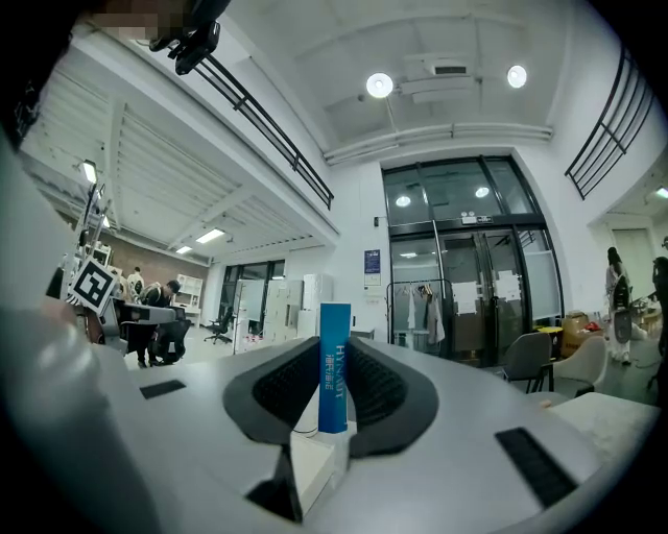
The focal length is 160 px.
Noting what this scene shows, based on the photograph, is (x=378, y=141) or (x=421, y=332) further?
(x=378, y=141)

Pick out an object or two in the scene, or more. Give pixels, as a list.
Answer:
- package (334, 385)

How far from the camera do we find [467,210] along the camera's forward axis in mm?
2522

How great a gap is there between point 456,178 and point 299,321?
4.372 metres

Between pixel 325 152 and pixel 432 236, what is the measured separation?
3187 millimetres

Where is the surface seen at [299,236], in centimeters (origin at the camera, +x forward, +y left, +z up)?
(339.9, 79.4, 59.9)

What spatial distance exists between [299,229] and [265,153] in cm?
175.6

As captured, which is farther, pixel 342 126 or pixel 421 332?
pixel 342 126

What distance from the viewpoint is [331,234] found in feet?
9.759

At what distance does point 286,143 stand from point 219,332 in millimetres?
4709

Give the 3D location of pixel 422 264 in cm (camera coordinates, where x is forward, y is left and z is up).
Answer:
(263.8, -156.5, -1.7)

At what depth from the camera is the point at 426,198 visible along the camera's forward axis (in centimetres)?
290.6

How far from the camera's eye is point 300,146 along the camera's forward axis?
2642 millimetres

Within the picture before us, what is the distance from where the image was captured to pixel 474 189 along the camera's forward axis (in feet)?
8.309

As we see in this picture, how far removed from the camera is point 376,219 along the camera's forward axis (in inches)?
113.99

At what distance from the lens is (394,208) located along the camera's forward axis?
3.170 metres

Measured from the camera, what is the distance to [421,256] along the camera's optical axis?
268.4cm
